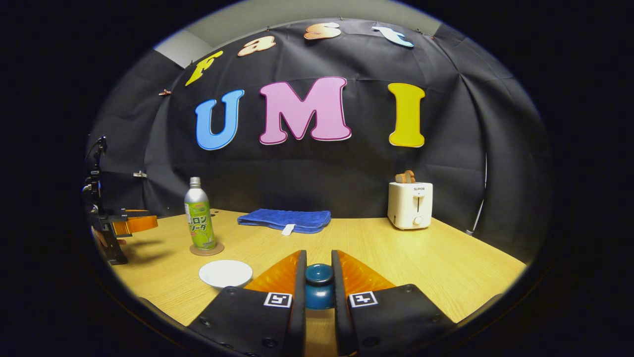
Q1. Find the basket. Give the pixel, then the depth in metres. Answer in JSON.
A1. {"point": null, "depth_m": null}

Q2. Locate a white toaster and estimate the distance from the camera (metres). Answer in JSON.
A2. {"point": [409, 205], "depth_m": 0.414}

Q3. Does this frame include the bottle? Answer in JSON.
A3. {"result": true}

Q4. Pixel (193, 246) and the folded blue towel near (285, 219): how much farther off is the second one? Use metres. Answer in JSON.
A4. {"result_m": 0.288}

